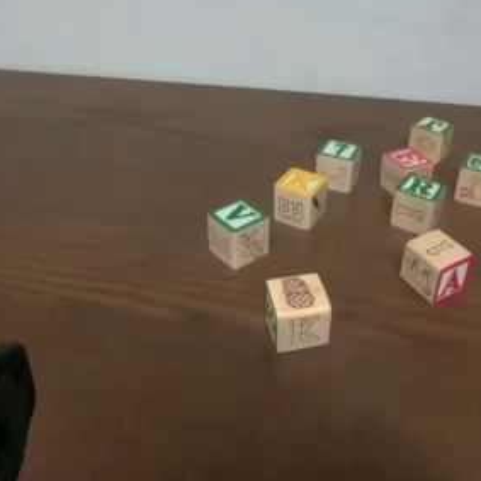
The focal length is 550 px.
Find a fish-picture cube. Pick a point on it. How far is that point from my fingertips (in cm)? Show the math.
Where the fingertips would meet: pixel (288, 374), depth ~ 9.5 cm
Fish-picture cube: pixel (235, 220), depth ~ 35.9 cm
Ahead = object depth - fingertip depth = 35.9 - 9.5 = 26.4 cm
Right of the fingertips ~ -3.7 cm
Down from the fingertips ~ -0.7 cm
Distance = sqrt(ahead**2 + right**2 + down**2) = sqrt(26.4**2 + (-3.7)**2 + (-0.7)**2) = 26.7 cm
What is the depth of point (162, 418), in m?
0.268
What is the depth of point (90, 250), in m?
0.373
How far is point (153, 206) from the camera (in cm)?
42.1
